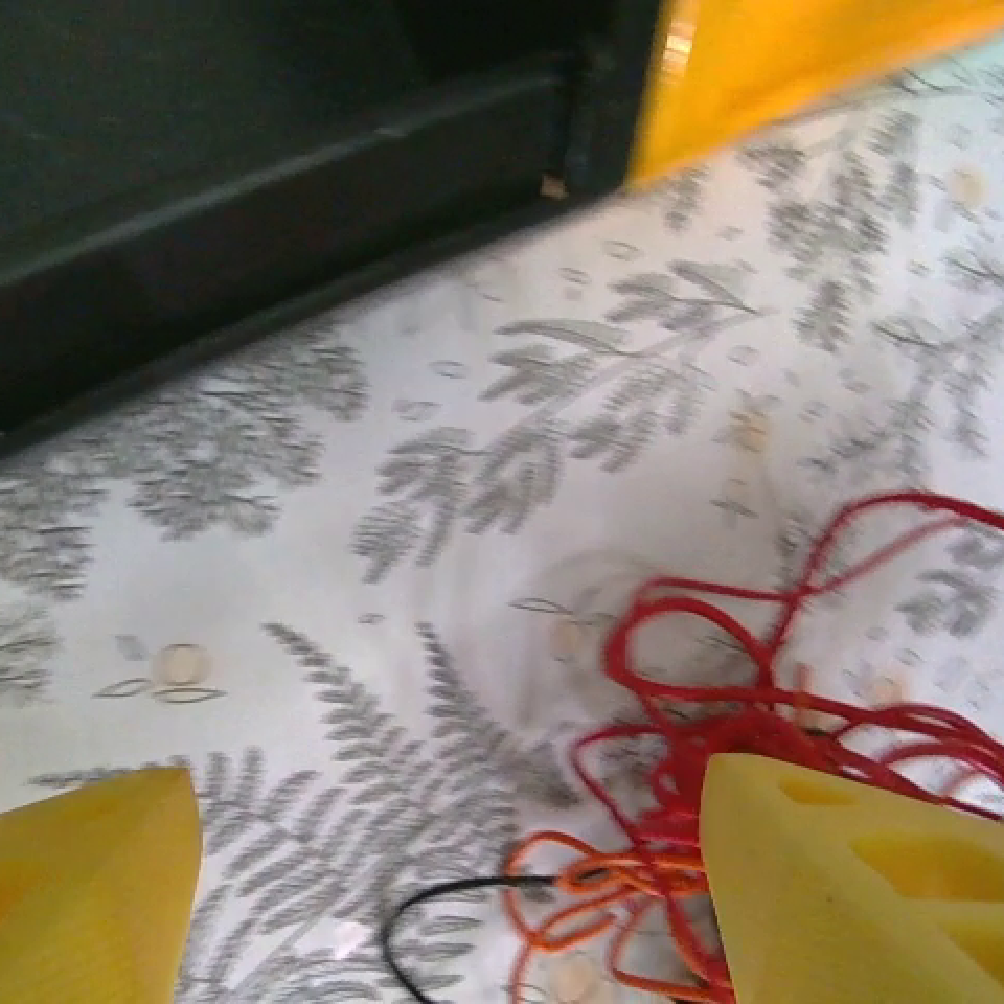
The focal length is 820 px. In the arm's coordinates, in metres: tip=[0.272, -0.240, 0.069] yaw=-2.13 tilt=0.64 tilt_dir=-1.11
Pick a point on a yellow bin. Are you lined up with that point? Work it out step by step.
Yellow bin: pixel (739, 63)
Spot straight below the gripper: (334, 720)
Offset right in the image: about 0.059 m
Offset up in the image: about 0.109 m
Image right, in the arm's axes = (cos(yaw), sin(yaw)) = (cos(-2.13), sin(-2.13)) = (-0.531, -0.848)
Image up, in the arm's axes = (-sin(yaw), cos(yaw)) = (0.848, -0.531)
Move = offset right * image right + offset up * image up = 0.059 * (-0.531, -0.848) + 0.109 * (0.848, -0.531) = (0.061, -0.108) m
Goal = tip + move = (0.272, -0.240) + (0.061, -0.108) = (0.333, -0.348) m
Distance to move = sqrt(0.061^2 + (-0.108)^2) = 0.124 m
Lined up (within 0.02 m)? 0.124 >= 0.02, so no
